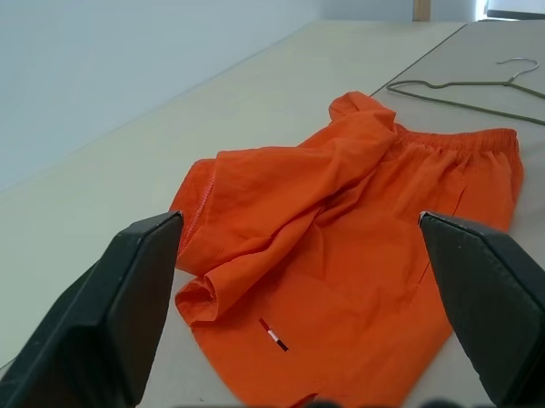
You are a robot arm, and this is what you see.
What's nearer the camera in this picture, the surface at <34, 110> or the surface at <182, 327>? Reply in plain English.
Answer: Between the surface at <34, 110> and the surface at <182, 327>, the one more in the foreground is the surface at <182, 327>.
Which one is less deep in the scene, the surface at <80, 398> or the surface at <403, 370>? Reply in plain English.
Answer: Weighing the surface at <80, 398> against the surface at <403, 370> for camera distance, the nearer is the surface at <80, 398>.
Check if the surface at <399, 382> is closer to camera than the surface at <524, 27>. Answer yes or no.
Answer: Yes
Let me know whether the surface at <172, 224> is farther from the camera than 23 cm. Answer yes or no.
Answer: No
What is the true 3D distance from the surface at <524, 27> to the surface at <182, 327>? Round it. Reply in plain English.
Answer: Taking depth into account, the surface at <524, 27> and the surface at <182, 327> are 74 cm apart.
